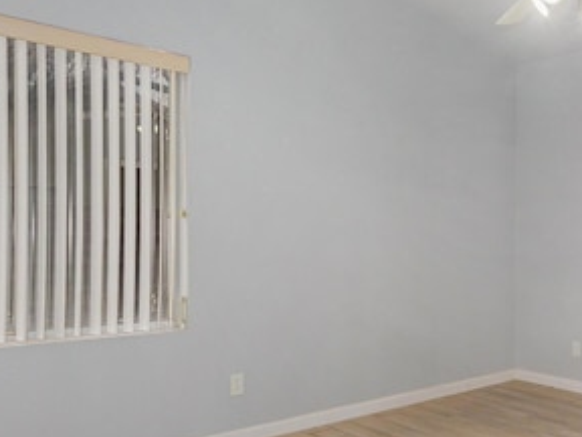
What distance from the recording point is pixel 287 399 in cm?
378

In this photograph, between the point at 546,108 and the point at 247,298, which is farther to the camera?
the point at 546,108

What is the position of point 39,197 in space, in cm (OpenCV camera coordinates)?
(-115, -9, 322)

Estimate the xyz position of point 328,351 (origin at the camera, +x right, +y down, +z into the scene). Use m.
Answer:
(0.26, 0.88, 3.94)

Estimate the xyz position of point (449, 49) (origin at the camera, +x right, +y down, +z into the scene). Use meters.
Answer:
(1.26, -1.32, 4.65)

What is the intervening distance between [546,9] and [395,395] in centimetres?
283

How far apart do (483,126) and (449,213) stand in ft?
2.80

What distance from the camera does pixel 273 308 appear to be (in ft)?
12.3

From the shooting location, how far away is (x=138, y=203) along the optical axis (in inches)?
136

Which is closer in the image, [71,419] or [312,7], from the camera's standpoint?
[71,419]

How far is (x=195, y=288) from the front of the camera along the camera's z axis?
352 centimetres

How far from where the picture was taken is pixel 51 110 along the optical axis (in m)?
3.28

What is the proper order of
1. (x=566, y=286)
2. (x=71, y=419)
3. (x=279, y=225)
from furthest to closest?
1. (x=566, y=286)
2. (x=279, y=225)
3. (x=71, y=419)

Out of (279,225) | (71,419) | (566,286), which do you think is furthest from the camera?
(566,286)

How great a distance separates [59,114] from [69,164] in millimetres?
245

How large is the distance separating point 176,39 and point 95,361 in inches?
69.0

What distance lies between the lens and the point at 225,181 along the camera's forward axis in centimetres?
364

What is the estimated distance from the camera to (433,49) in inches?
179

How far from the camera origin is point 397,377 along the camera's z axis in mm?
4220

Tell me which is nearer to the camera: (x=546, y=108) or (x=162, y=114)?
(x=162, y=114)

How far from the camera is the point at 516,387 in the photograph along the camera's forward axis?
4.59 m

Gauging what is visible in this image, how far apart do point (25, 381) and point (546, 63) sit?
4292 mm

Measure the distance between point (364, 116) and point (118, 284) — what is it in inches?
75.5
